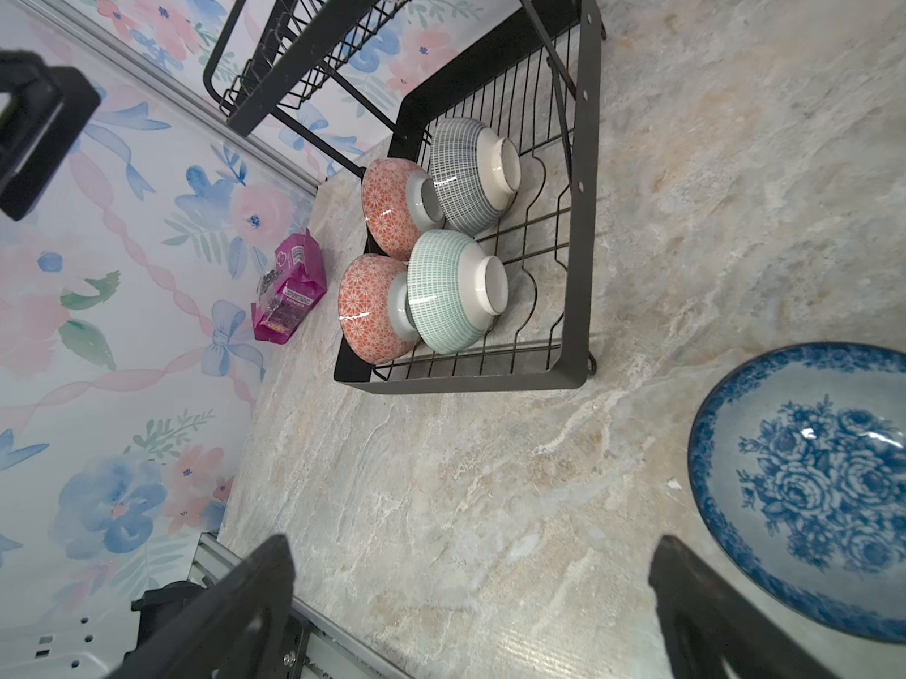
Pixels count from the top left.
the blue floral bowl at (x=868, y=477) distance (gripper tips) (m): 0.229
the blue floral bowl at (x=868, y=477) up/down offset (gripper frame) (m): 0.060 down
